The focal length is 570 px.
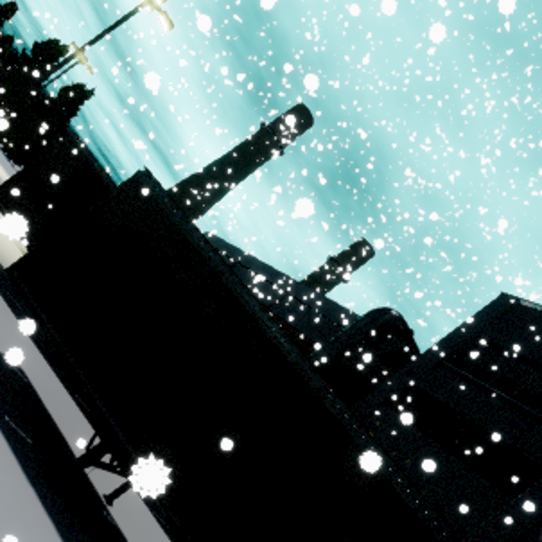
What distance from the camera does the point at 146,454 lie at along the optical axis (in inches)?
296

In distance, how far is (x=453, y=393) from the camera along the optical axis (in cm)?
2219

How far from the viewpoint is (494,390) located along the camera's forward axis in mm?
21407

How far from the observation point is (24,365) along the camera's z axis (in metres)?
11.6

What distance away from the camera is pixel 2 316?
12.9 metres

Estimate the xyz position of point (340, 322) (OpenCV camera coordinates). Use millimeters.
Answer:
(3454, 2932, 30129)

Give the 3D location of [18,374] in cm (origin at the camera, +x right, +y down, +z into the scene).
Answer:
(-500, 208, 1076)

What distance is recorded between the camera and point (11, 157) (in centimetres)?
6811

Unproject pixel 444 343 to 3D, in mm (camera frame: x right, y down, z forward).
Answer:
(7130, 3293, 24590)

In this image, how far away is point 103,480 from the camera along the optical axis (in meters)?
10.8

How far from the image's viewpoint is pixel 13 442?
798 centimetres

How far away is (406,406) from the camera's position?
22.8 m
